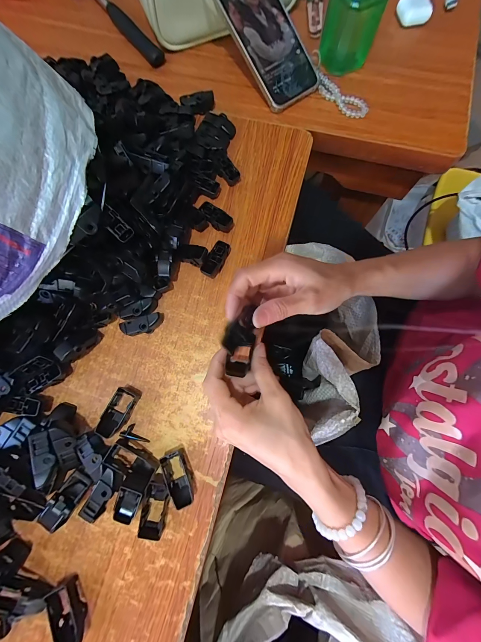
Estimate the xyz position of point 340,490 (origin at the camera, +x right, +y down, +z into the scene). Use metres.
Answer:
(0.086, 0.145, 0.223)

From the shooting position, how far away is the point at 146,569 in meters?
0.26

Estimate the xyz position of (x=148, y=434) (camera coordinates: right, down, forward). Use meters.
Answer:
(-0.101, 0.124, 0.286)

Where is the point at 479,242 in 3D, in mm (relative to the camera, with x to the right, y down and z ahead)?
(270, -89, 294)

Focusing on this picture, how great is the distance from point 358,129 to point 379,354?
12.16 inches

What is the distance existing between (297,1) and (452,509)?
0.68m

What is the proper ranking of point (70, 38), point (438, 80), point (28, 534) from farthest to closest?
point (70, 38), point (438, 80), point (28, 534)

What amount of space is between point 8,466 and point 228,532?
530 mm

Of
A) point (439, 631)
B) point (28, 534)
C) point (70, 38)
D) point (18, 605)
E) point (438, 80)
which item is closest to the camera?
point (439, 631)

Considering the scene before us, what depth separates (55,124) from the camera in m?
0.21

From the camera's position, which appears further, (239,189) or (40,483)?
(239,189)

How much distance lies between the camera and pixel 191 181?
0.33 metres

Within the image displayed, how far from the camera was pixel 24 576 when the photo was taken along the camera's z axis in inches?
9.96

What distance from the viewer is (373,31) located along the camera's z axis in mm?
346

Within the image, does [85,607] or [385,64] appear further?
[385,64]

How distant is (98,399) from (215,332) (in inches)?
5.99

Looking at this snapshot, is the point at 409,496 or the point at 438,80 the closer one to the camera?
the point at 409,496

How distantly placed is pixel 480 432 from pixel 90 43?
69.8 centimetres

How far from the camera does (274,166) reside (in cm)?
34.8

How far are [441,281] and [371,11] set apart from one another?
34.2 cm

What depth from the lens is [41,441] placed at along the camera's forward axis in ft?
0.83

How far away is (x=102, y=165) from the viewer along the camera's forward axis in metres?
0.25

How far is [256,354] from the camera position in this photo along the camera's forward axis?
0.801 ft
